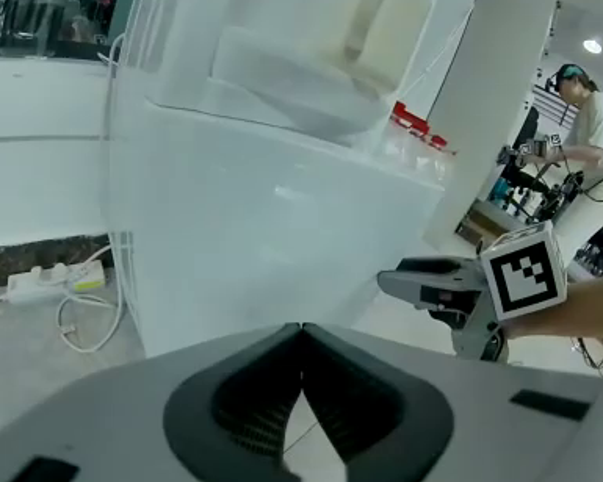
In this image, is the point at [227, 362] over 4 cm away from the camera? yes
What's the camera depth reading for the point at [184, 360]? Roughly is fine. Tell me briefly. From where the picture was taken, the point at [184, 360] is about 8 cm away.
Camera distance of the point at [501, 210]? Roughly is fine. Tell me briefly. Seen from the camera, the point at [501, 210] lies at a depth of 192 cm.
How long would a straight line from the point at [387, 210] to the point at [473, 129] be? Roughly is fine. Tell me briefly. Measured in 3D, the distance from the point at [387, 210] to the point at [473, 129] is 119 cm.
